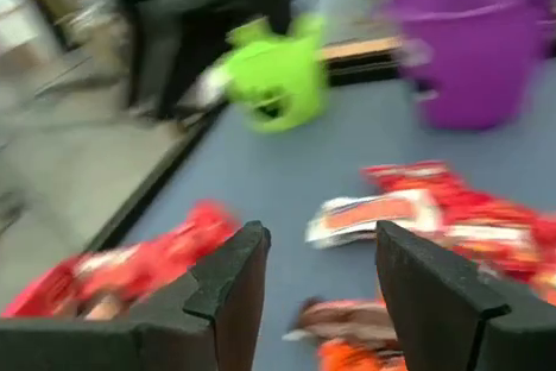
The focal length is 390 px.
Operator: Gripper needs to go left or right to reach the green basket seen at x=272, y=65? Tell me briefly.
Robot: Left for the green basket.
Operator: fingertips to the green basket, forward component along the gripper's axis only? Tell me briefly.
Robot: 372 mm from the fingertips.
